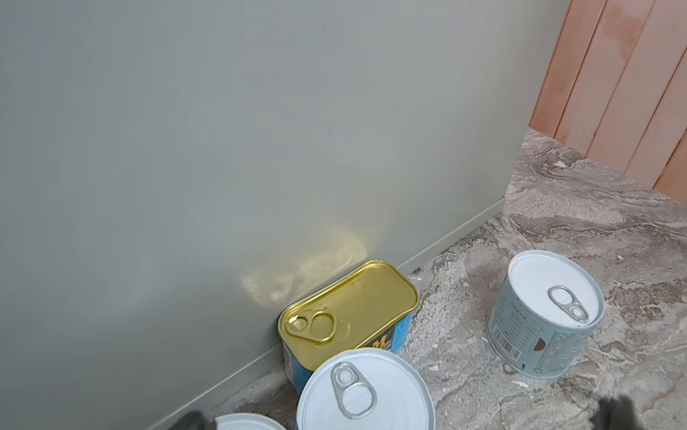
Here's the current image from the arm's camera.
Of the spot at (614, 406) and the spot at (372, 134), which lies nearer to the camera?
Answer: The spot at (614, 406)
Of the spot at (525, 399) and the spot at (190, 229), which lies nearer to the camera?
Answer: The spot at (190, 229)
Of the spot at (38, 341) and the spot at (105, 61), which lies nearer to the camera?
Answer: The spot at (105, 61)
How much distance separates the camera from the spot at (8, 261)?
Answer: 161mm
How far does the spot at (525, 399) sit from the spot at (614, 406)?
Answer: 233mm
